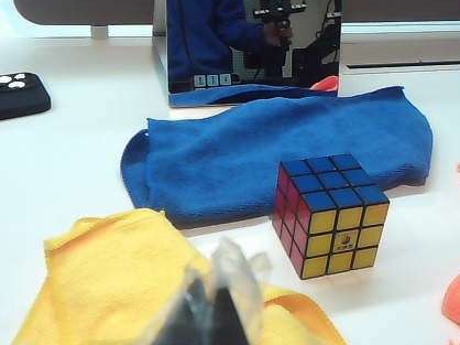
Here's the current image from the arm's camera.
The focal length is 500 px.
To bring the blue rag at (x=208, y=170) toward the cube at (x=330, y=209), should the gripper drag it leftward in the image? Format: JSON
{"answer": "no"}
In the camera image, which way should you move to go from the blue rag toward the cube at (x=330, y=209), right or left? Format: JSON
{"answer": "right"}
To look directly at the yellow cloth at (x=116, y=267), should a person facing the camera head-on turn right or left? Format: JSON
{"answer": "right"}
